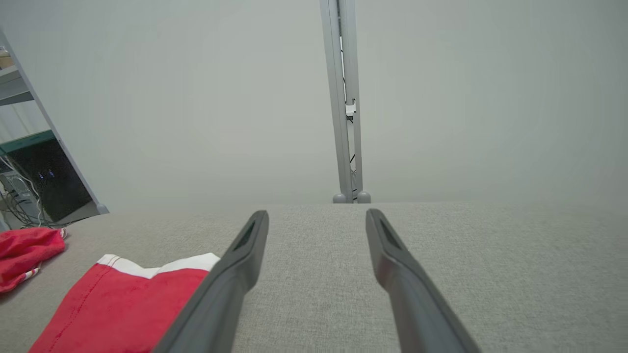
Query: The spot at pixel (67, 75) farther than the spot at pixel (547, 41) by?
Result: 9.7 inches.
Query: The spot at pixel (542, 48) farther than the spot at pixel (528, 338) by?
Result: 11.6 inches.
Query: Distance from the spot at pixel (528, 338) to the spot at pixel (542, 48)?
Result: 23.6 inches.
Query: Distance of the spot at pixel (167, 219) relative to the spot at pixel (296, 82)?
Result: 17.1 inches.
